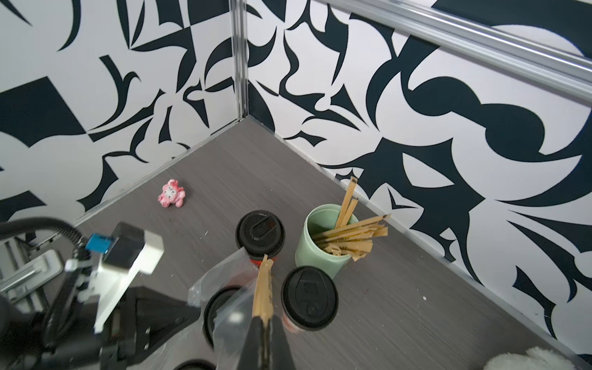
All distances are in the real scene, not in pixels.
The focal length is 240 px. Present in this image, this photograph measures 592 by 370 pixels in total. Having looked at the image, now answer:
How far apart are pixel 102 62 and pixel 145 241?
1.543 ft

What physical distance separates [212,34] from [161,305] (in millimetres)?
650

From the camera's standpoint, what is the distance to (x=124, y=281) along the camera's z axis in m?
0.206

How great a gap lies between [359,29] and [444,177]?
0.343 metres

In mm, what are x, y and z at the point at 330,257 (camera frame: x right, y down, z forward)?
(58, 122, 429)

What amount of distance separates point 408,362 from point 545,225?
34.3 centimetres

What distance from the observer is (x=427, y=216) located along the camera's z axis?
63.3 centimetres

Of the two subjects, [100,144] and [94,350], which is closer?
[94,350]

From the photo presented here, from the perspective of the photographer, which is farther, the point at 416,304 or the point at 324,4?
the point at 416,304

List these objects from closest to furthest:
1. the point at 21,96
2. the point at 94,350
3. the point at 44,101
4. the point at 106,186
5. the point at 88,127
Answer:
the point at 94,350 → the point at 21,96 → the point at 44,101 → the point at 88,127 → the point at 106,186

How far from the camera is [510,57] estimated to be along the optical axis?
0.378 meters

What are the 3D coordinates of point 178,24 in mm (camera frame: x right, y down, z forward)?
(-287, -365, 554)

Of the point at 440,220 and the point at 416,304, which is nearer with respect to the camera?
the point at 416,304

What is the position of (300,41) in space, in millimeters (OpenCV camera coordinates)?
(6, -333, 604)

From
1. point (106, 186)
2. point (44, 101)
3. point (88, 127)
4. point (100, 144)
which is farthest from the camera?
point (106, 186)

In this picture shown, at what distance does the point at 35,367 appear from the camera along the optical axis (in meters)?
0.177

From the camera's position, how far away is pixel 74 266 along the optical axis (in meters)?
0.192

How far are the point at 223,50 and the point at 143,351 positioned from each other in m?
0.718

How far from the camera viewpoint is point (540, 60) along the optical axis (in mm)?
357

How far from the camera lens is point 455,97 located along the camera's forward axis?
0.468 meters

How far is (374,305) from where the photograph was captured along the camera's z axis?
21.34 inches

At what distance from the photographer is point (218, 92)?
0.767 metres

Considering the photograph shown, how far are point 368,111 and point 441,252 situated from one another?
1.281 feet
